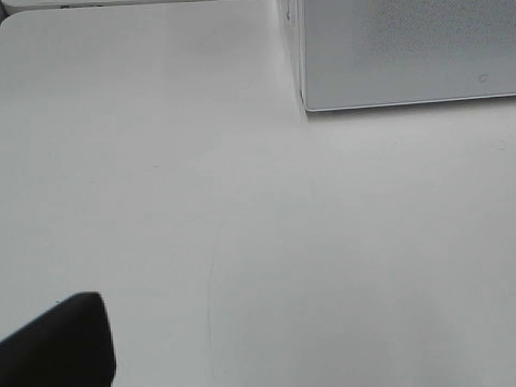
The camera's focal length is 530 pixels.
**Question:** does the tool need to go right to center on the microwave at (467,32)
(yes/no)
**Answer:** yes

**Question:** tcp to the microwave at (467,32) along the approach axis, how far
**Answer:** roughly 40.0 centimetres

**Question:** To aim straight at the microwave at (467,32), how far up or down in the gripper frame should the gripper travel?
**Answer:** up: 5.3 centimetres

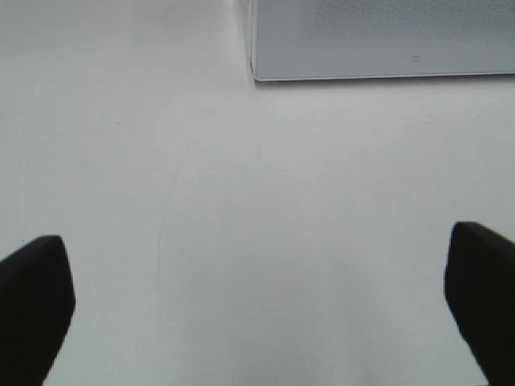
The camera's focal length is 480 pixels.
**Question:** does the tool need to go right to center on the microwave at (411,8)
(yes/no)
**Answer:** yes

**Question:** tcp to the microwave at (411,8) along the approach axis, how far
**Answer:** roughly 39.3 centimetres

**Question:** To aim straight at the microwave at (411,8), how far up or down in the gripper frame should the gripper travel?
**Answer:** up: 4.6 centimetres

